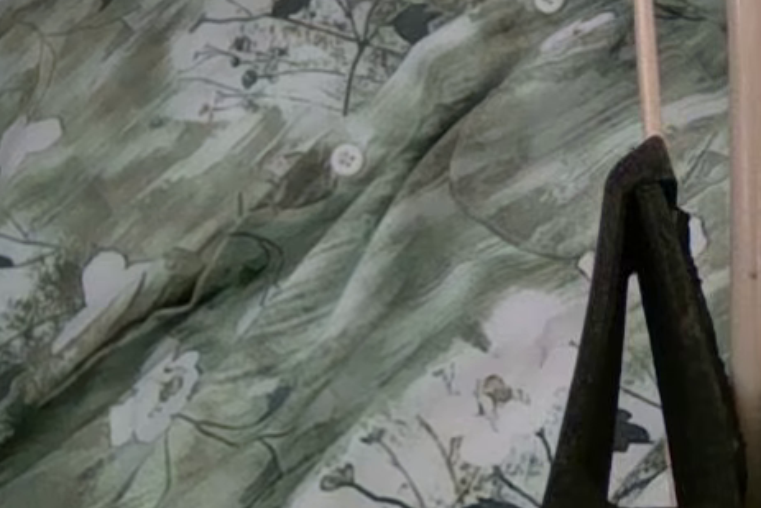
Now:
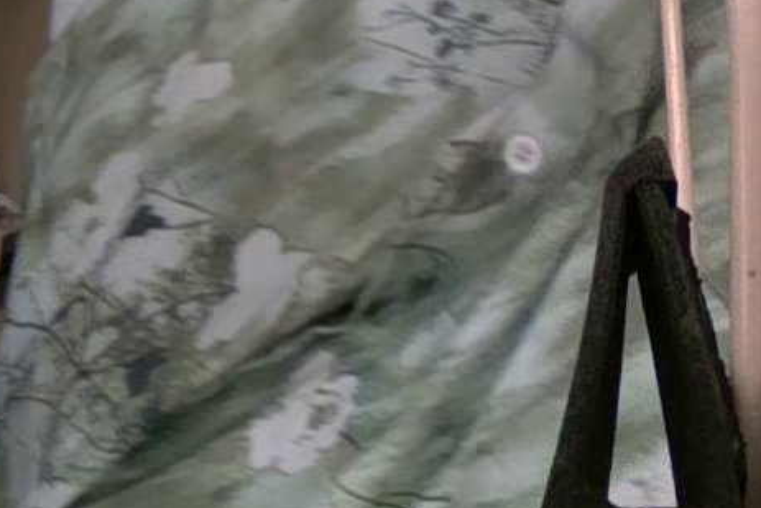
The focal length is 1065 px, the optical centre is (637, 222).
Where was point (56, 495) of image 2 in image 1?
out of view
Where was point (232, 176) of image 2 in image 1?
[69, 212]
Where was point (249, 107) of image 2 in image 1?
[79, 154]
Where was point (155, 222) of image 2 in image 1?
[1, 262]
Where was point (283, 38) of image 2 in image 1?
[106, 91]
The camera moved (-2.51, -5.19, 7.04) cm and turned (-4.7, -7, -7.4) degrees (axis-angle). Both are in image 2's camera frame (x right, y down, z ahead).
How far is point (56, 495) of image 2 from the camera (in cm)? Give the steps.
In image 1: out of view, so can't triangulate
Estimated depth ≈ 36.2 cm
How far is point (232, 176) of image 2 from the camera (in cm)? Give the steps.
In image 1: (69, 212)
Lens distortion: small
With the camera's turn undone = (69, 212) rotated by (4.7, 7, 7.4) degrees = (234, 66)
Shift in y = 66 - 176 = -110 px
Pixels from centre = 66 - 222 = -156 px
Depth = (focal length · move down - pixels from centre · move ahead) / shift = (1065 · (-5.19) - (-156) · 7.04) / (-110) = (-5527.35 - (-1098.24)) / (-110) = -4429.11 / (-110) = 40.3 cm
